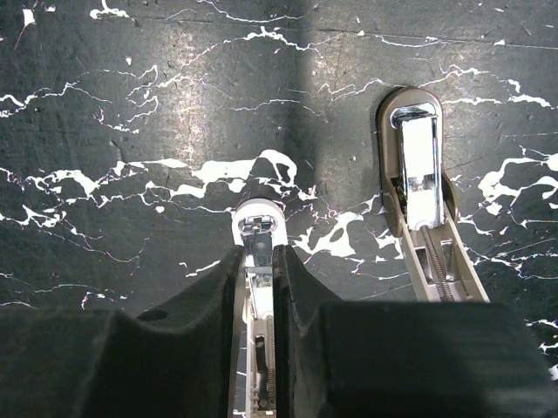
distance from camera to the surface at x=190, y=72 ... 15.1 cm
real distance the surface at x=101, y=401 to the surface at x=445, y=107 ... 16.9 cm
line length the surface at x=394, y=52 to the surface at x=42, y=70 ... 15.6 cm
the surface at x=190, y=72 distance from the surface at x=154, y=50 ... 1.7 cm
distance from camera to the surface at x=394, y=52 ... 14.6 cm
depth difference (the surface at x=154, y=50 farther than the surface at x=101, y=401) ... 11.9 cm
